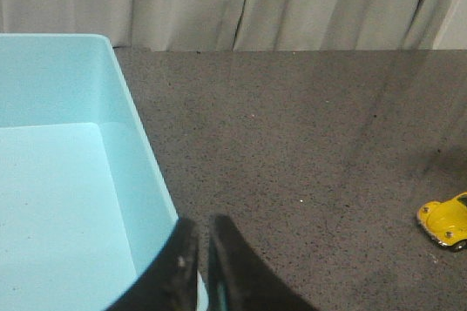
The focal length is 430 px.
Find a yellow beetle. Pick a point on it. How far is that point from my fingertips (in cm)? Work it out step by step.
Where the fingertips would meet: pixel (201, 268), depth ≈ 11.6 cm
Yellow beetle: pixel (450, 222), depth ≈ 40.3 cm
Ahead = object depth − fingertip depth = 40.3 − 11.6 = 28.7 cm
Right of the fingertips ≈ 23.1 cm
Down from the fingertips ≈ 3.8 cm
Total distance = √(ahead² + right² + down²) = √(28.7² + 23.1² + 3.8²) = 37.0 cm
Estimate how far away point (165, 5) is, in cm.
63.1
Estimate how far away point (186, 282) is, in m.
0.078
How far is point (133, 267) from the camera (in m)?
0.337
